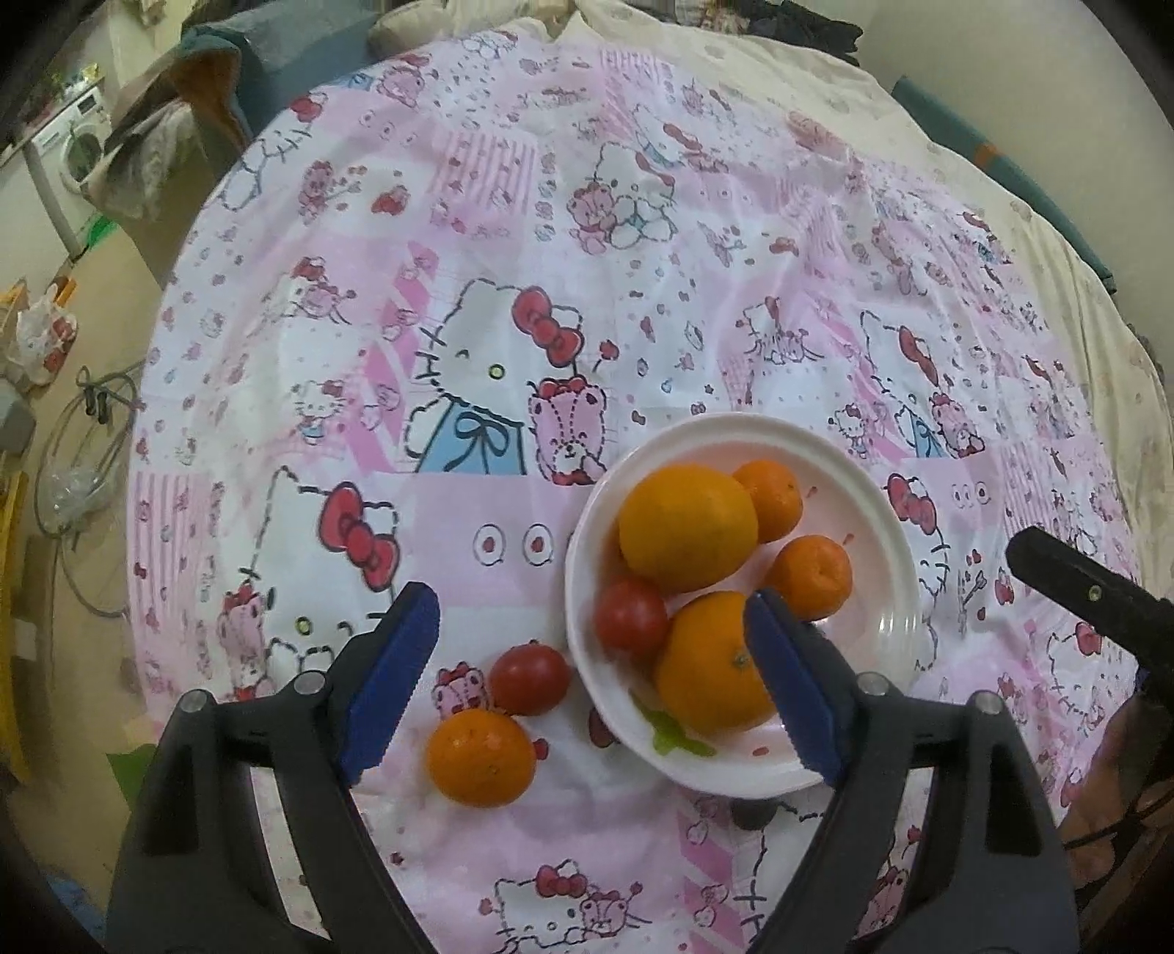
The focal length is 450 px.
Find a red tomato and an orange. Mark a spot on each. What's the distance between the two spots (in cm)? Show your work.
Red tomato: at (629, 615), depth ≈ 17.4 cm
Orange: at (481, 756), depth ≈ 13.9 cm
Difference in the image plane ≈ 7.4 cm
Depth difference = 17.4 - 13.9 = 3.5 cm
Distance = √(difference in the image plane² + depth difference²) = √(7.4² + 3.5²) = 8.2 cm
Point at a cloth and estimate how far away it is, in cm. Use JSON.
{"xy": [513, 257], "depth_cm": 27.7}
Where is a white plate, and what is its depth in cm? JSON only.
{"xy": [892, 624], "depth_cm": 20.2}
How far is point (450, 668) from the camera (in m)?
0.174
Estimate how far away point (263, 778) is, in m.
0.122
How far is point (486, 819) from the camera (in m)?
0.147
